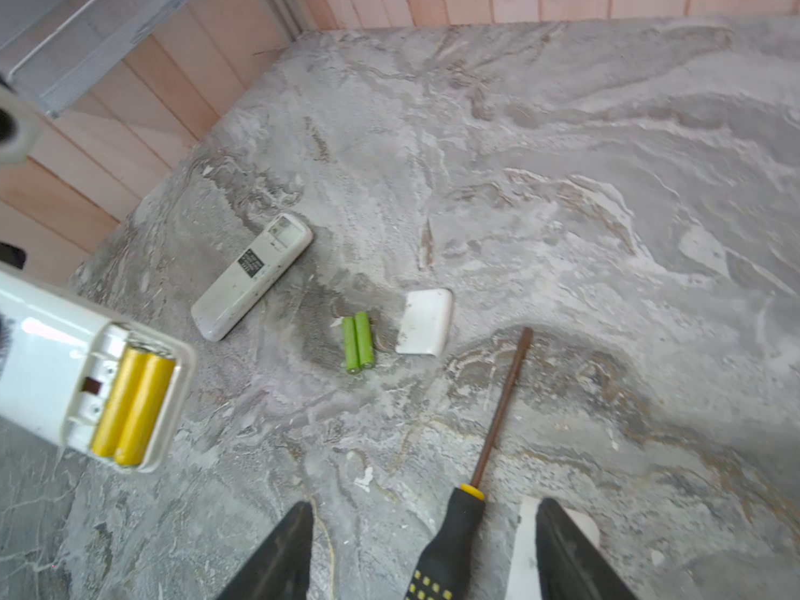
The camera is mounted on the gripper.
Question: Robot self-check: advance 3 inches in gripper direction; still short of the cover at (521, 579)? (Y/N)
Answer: N

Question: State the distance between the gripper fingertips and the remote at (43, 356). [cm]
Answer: 16.8 centimeters

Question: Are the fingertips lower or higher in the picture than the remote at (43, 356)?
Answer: lower

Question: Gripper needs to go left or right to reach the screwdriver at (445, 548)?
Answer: right

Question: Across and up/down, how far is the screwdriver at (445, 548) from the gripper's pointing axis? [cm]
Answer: right 1.3 centimeters / down 8.8 centimeters

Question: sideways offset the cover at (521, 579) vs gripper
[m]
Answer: right 0.047 meters

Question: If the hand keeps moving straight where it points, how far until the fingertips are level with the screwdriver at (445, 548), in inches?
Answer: 1.9 inches

